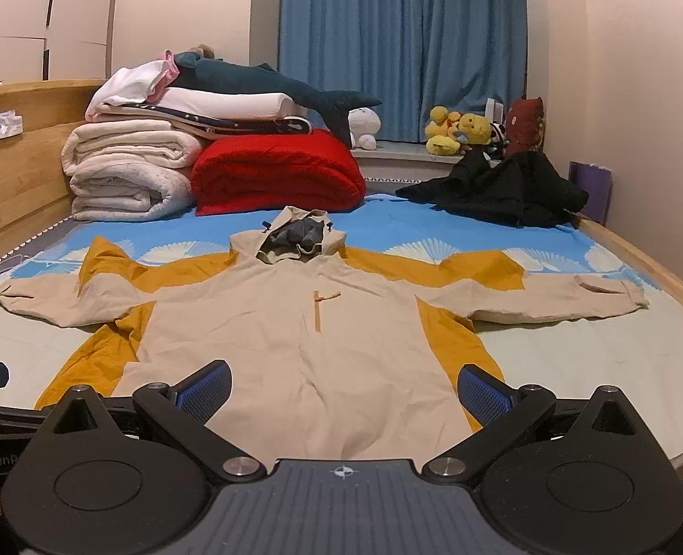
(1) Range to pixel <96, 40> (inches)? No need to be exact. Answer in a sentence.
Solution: From where the picture was taken, pixel <96, 40> is about 45 in away.
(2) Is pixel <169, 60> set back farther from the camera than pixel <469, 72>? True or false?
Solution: False.
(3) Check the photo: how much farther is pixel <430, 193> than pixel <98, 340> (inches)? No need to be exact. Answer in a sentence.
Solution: From the viewpoint, pixel <430, 193> is farther than pixel <98, 340> by approximately 33 in.
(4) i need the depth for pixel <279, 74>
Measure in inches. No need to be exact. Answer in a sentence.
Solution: The depth of pixel <279, 74> is 46 in.
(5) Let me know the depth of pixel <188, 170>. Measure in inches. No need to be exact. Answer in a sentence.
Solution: Seen from the camera, pixel <188, 170> lies at a depth of 45 in.
